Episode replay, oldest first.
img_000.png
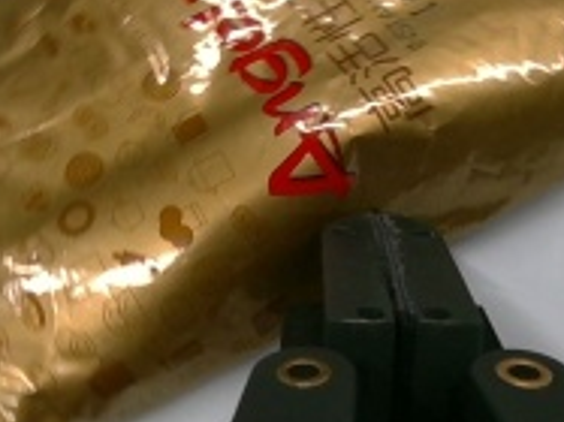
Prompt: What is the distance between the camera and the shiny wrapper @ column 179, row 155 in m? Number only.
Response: 0.107

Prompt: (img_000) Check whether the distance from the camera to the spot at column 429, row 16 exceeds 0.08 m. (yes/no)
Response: yes

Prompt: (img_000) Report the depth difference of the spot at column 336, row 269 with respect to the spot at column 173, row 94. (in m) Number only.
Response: -0.022

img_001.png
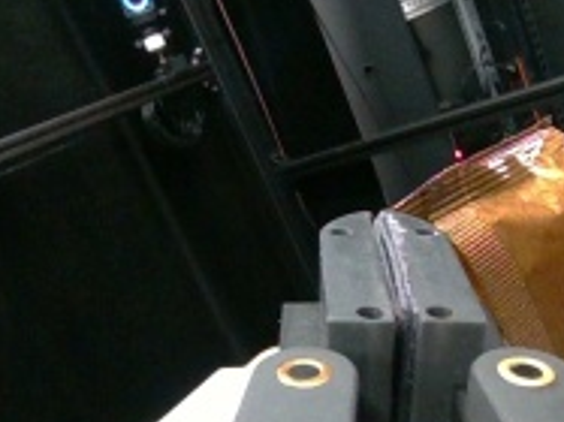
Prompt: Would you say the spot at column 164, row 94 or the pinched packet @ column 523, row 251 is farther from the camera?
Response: spot at column 164, row 94

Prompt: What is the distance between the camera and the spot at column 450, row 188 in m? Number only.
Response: 0.128

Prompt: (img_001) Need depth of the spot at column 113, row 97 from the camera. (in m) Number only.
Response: 1.460

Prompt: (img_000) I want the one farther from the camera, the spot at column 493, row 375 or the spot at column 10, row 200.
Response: spot at column 10, row 200

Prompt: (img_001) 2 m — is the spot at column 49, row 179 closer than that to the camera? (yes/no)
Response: yes

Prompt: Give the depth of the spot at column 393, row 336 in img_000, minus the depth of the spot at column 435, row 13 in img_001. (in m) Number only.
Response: -1.953

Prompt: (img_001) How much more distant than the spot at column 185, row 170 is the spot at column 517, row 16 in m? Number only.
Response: 0.326

